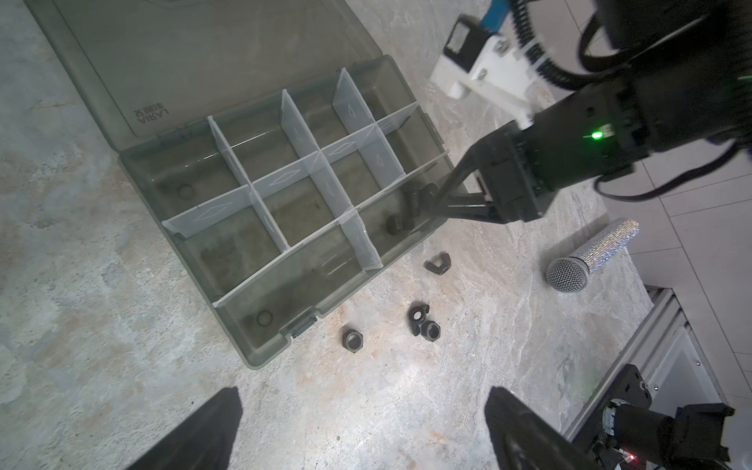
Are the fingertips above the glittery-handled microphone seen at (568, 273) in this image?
No
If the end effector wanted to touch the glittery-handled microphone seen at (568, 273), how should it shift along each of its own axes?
30.7 cm right / 11.6 cm down / 26.8 cm forward
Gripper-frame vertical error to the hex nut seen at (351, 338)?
12.8 cm down
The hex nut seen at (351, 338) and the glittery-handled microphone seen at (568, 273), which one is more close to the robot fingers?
The hex nut
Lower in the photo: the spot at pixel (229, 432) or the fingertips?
The spot at pixel (229, 432)
